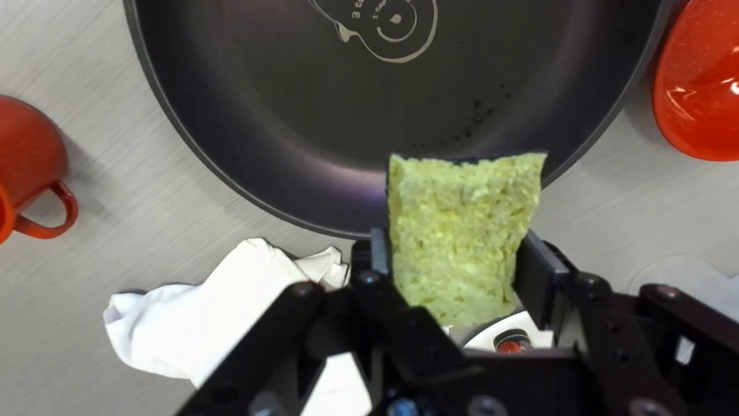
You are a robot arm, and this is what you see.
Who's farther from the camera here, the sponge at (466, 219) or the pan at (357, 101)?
pan
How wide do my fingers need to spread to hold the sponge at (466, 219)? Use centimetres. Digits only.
4.6
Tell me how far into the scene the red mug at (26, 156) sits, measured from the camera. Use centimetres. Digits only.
29.0
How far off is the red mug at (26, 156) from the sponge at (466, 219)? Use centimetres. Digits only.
30.6
